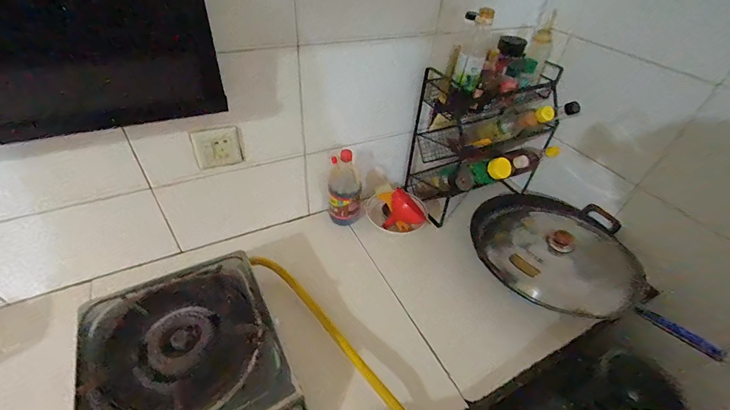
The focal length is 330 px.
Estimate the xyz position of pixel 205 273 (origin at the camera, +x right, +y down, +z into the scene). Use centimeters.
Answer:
(-30.9, 13.3, 64.5)

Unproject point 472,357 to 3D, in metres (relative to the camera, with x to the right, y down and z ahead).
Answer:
(0.293, 0.417, 0.908)

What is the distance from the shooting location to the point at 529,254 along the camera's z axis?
29.10 inches

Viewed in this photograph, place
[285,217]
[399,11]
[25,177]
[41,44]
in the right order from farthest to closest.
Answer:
[285,217]
[399,11]
[25,177]
[41,44]

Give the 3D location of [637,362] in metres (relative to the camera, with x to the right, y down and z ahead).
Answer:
(0.536, 0.310, 0.655)

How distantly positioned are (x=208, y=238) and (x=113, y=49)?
0.45m

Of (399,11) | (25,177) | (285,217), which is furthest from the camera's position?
(285,217)

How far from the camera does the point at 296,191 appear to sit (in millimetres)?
868

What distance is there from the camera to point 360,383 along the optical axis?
0.60m

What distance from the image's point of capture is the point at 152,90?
1.823ft

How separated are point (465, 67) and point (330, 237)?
20.50 inches

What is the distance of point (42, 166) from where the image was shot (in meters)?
0.64

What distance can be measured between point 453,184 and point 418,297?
1.116 feet

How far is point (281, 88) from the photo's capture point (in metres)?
0.70

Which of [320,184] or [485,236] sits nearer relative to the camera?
[485,236]

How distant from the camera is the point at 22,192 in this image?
633 millimetres

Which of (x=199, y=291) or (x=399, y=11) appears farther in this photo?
(x=399, y=11)

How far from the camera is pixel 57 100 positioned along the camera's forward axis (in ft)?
1.72

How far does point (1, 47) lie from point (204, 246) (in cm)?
50.3

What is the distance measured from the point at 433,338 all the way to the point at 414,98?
663mm

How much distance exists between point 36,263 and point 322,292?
1.945 ft

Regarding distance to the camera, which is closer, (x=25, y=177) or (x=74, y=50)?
(x=74, y=50)

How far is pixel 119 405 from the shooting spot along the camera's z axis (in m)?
0.48
